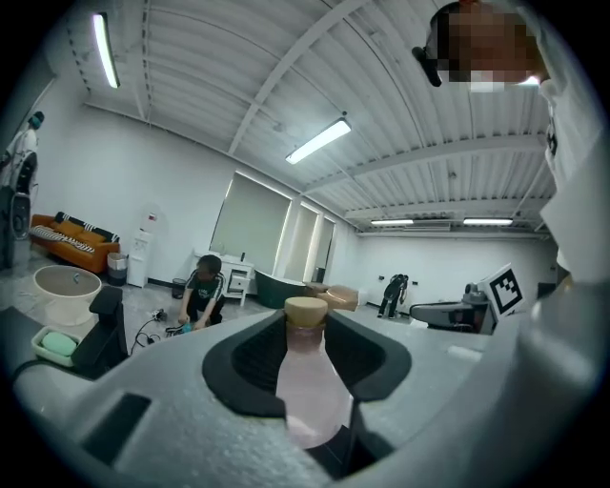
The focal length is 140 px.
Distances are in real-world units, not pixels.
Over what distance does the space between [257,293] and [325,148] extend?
2.976 metres

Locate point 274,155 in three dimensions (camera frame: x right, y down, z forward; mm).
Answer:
(-621, -1658, 2582)

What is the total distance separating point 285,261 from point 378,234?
3348 millimetres

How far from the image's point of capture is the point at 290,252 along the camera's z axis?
356.5 centimetres

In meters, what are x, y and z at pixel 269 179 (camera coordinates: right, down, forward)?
(-0.865, -1.433, 3.243)

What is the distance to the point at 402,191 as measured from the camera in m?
2.644

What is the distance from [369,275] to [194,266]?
16.375ft

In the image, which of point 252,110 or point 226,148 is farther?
point 226,148

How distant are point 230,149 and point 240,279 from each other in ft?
7.751

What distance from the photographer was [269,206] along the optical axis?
3.319 meters

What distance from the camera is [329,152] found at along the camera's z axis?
2215 mm

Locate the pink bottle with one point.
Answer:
[310,382]

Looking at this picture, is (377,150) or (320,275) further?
(320,275)

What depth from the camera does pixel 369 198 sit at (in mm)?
3369

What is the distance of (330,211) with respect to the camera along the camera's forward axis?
452.4 centimetres

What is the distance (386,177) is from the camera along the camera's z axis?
2.427 m

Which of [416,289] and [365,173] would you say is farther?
[416,289]

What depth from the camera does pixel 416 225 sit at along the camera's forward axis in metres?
3.695
